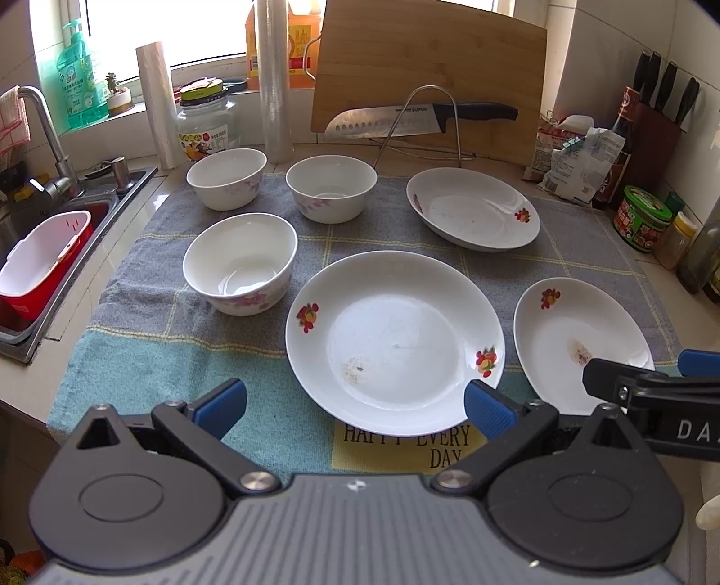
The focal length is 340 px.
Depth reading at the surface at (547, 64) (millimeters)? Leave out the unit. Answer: 440
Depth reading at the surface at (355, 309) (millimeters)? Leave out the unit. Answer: 306
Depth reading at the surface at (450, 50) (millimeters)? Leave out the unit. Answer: 378
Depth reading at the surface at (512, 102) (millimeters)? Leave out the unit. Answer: 402
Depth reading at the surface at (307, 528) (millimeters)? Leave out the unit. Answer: 46
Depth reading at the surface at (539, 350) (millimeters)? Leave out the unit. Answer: 283
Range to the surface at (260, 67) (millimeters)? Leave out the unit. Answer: 384
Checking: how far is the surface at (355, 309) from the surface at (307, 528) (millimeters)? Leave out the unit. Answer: 262
